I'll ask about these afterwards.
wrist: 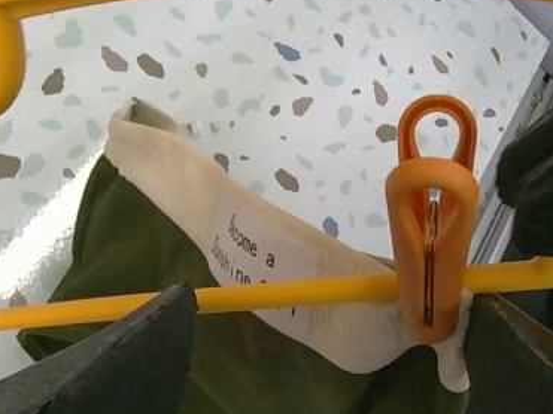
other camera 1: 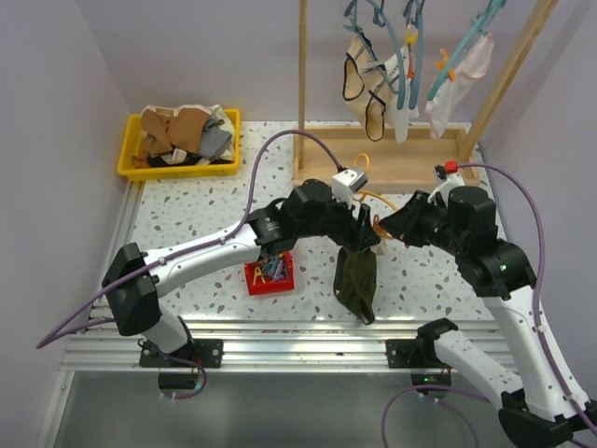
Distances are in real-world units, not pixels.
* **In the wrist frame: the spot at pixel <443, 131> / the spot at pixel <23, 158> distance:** 314 mm.
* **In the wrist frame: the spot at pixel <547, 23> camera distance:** 556 mm.
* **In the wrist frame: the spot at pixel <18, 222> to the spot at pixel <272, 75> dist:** 197 mm.
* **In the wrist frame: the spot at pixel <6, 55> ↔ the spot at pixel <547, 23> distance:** 571 mm.
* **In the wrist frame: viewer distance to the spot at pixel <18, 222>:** 353 mm.
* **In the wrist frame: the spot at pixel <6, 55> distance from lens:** 115 mm.
